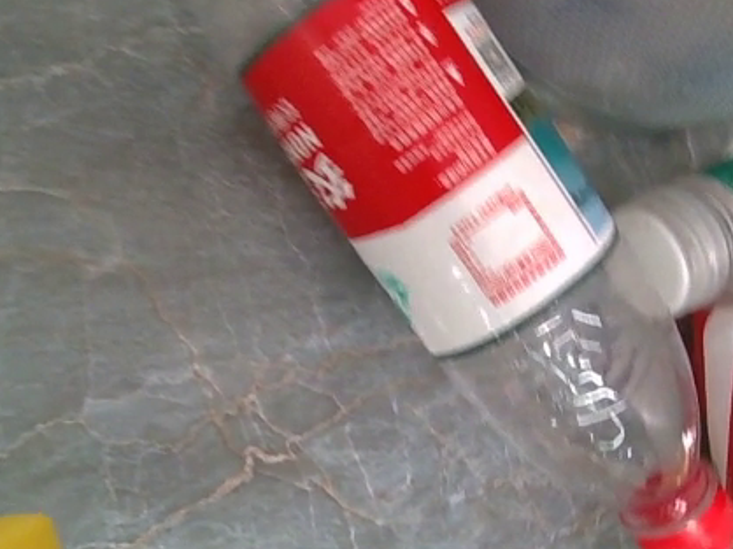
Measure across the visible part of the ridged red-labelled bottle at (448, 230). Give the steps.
True size ≈ 5.8 cm
Endpoints: (378, 275), (569, 154)
Size in the image = √((569 - 378)² + (275 - 154)²) = 226 px
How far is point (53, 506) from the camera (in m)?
0.175
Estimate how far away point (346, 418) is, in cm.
20.7
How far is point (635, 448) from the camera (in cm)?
19.0
